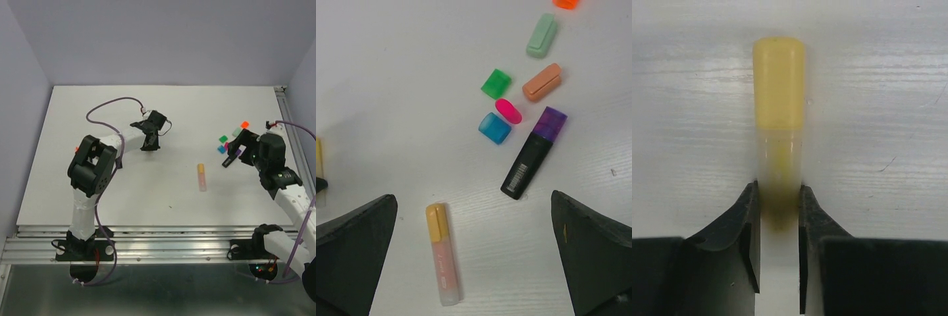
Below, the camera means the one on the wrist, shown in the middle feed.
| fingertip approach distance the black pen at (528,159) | 106 mm. |
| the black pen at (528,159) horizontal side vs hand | Right. |
